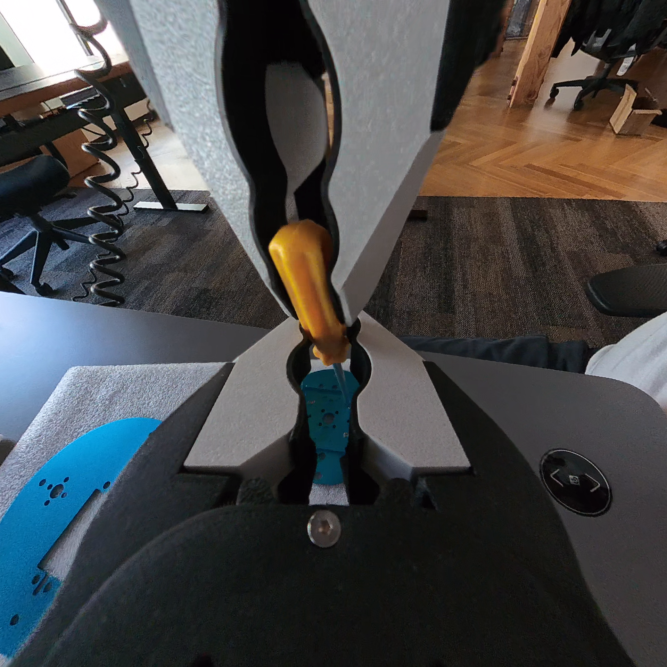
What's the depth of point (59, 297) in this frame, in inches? Looks like 57.2 in.
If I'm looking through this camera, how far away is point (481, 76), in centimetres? 335.1 cm.
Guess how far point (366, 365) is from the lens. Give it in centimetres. About 9.7 cm from the camera.
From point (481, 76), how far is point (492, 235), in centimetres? My estimate is 332.9 cm.
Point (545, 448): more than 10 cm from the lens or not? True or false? True.
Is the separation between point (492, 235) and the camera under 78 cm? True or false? False.
